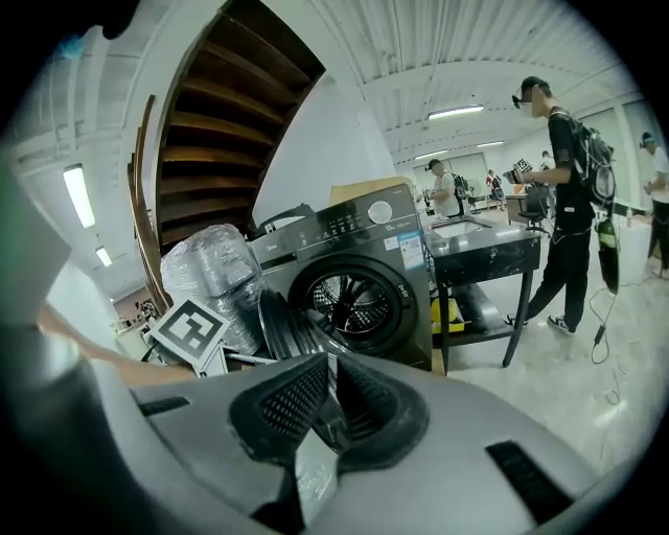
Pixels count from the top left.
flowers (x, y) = Flowers not visible.
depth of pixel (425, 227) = 39.5 inches.
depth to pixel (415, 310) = 19.9 inches.
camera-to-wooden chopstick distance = No wooden chopstick in this image.
